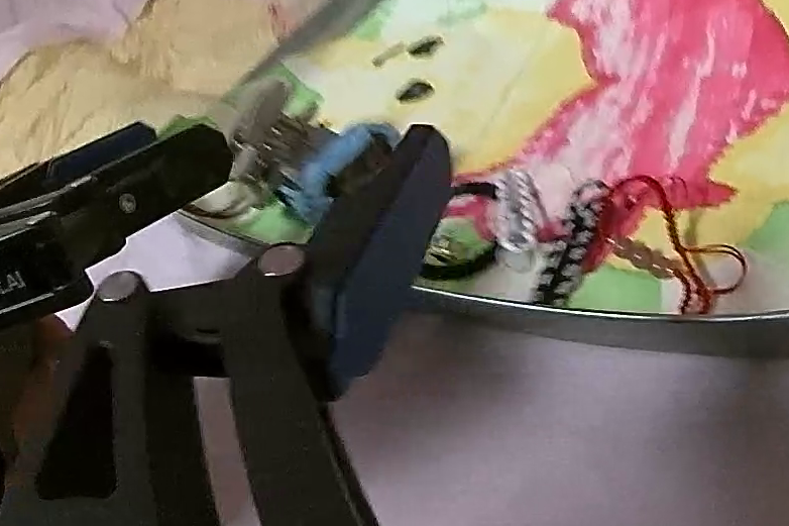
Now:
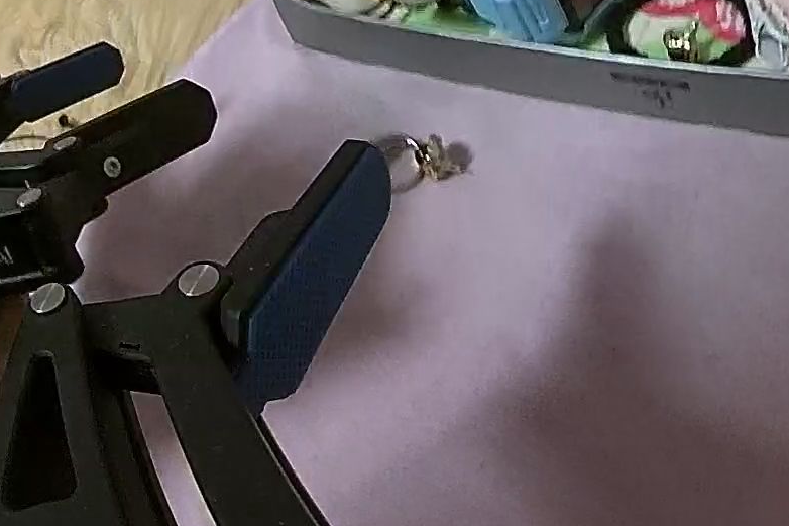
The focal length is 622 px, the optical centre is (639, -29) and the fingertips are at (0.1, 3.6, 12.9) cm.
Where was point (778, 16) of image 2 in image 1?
[529, 221]
